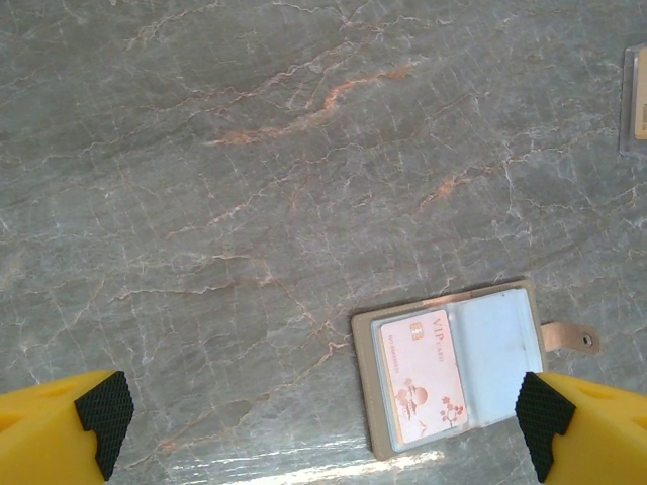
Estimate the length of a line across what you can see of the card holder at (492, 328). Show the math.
Physical size ≈ 10.0 cm
Edges: (463, 292), (492, 423)
Apparent size = sqrt((492 - 463)^2 + (423 - 292)^2) = 134 px
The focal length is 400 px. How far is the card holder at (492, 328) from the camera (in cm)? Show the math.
Depth = focal length * physical size / apparent size = 400 * 10.0 / 134 = 29.9 cm
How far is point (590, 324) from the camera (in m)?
0.341
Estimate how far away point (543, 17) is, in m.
0.354
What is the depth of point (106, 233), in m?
0.255
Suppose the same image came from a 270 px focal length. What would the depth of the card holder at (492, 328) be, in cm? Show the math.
Depth = focal length * physical size / apparent size = 270 * 10.0 / 134 = 20.1 cm
